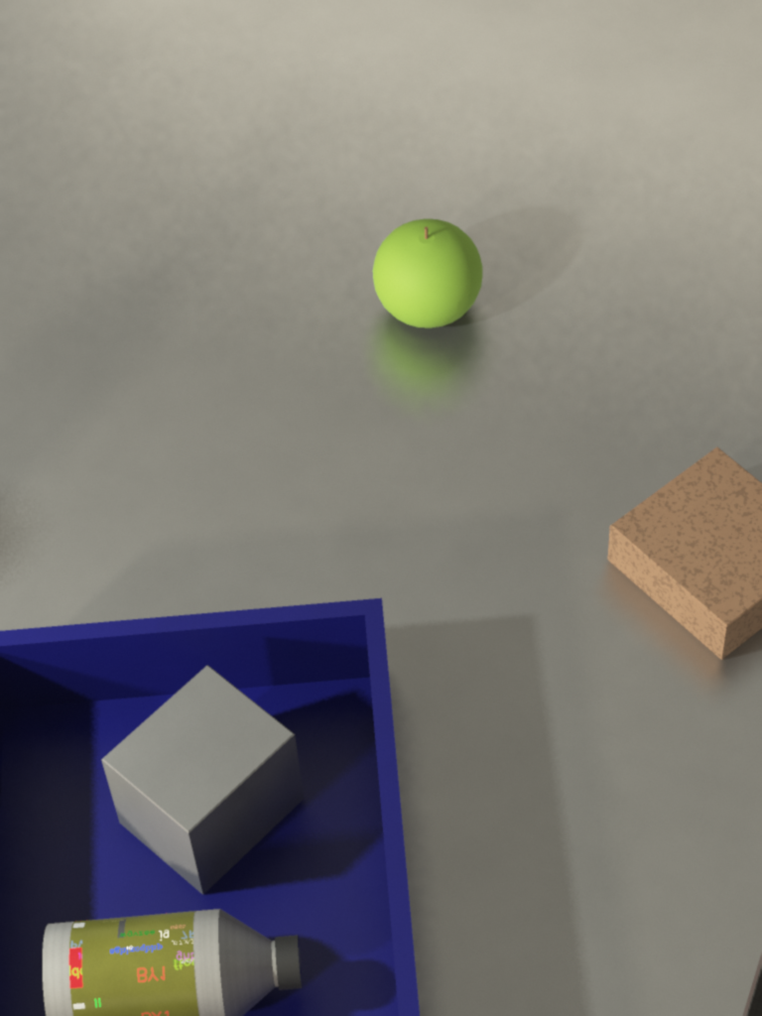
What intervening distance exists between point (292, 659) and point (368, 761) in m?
0.081

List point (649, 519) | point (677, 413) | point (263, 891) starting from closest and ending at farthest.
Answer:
point (263, 891)
point (649, 519)
point (677, 413)

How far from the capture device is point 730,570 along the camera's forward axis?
139.7cm

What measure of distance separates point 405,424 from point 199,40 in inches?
17.42

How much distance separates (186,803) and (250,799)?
4.5 cm

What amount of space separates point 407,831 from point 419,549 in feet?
0.702

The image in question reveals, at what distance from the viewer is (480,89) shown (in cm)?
173.4

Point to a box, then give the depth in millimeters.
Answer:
(204, 778), 1274 millimeters

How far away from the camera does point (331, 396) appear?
1550 millimetres

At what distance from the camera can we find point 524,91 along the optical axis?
5.676 feet

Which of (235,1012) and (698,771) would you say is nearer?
(235,1012)

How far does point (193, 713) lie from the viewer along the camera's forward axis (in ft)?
4.266

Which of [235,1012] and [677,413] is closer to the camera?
[235,1012]

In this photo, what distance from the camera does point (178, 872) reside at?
1.324 m

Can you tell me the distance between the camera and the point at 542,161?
5.520 feet

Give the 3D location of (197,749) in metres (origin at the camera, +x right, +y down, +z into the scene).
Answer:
(-0.108, 0.143, 1.285)

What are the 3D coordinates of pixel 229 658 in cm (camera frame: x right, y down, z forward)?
(-9.6, 9.5, 137.4)

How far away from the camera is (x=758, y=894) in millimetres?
1303
